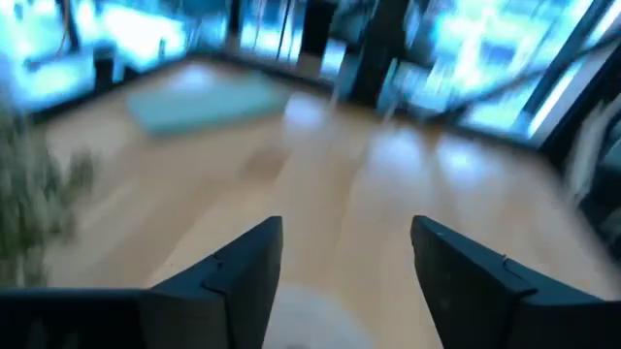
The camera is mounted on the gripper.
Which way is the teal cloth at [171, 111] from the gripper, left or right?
left
